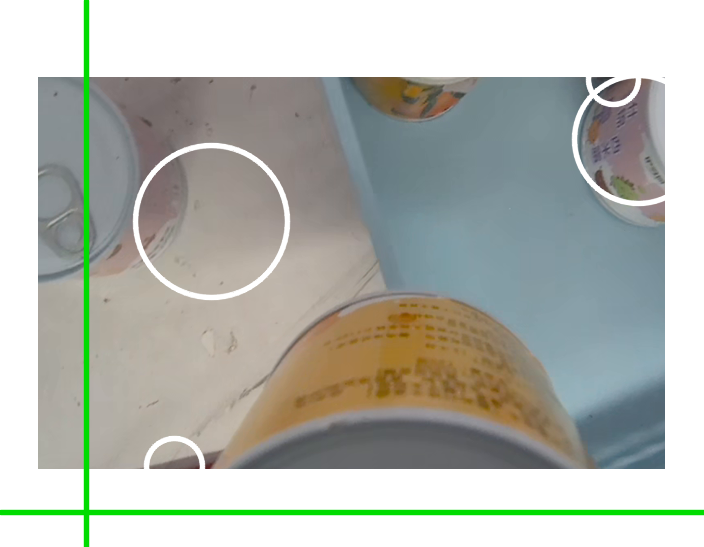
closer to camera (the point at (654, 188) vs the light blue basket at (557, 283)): the point at (654, 188)
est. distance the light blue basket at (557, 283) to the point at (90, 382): 23cm
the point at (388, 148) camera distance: 27cm
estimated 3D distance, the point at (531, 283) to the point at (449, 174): 7cm
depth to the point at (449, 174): 27cm
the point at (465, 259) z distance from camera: 27cm
